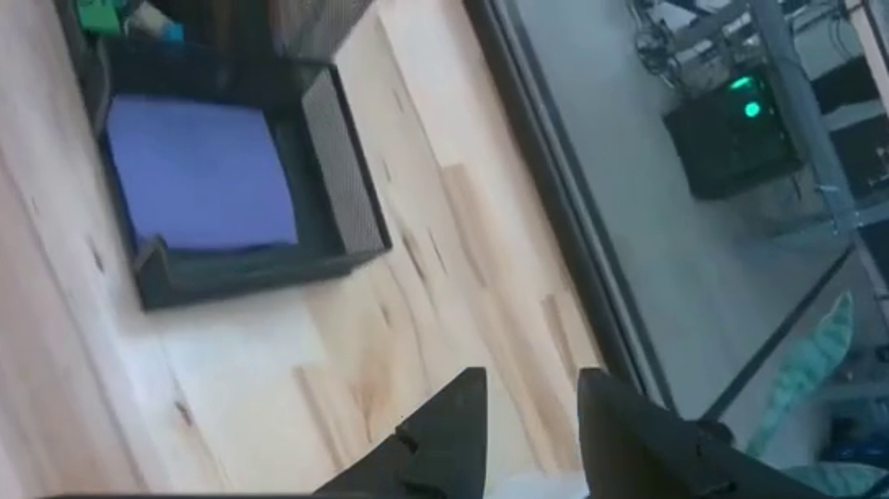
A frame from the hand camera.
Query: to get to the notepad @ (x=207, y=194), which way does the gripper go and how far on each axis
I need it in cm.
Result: left 14.4; up 1.3; forward 15.9
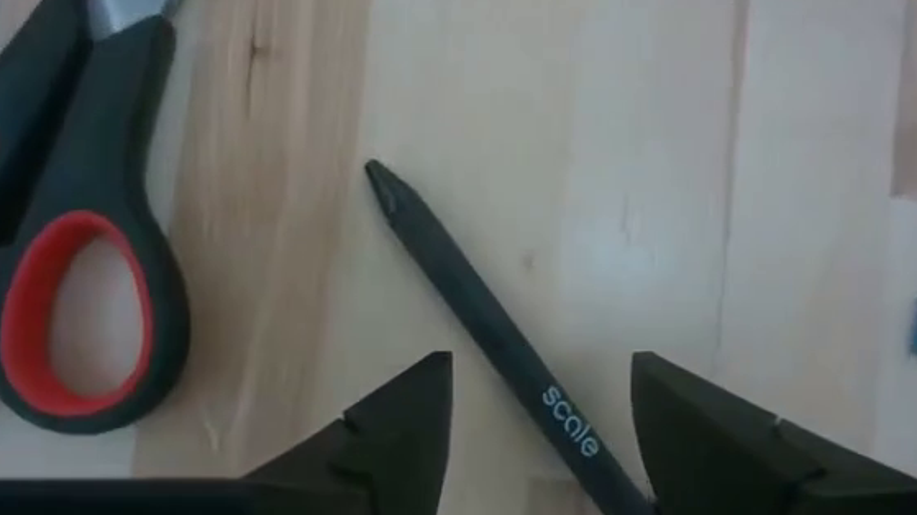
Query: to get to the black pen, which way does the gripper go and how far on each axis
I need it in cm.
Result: left 2.7; up 2.3; forward 2.1
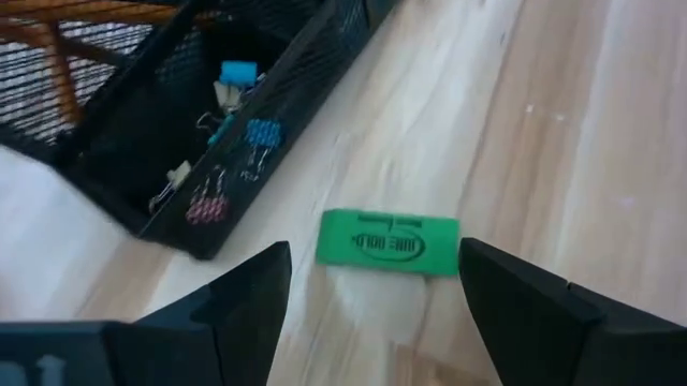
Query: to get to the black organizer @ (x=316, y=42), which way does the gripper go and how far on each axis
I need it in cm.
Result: left 2.1; up 6.5; forward 4.2
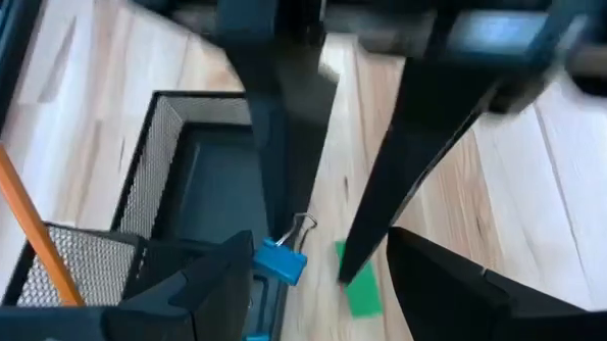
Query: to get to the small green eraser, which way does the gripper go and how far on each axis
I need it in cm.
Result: right 3.4; down 7.8; forward 7.7
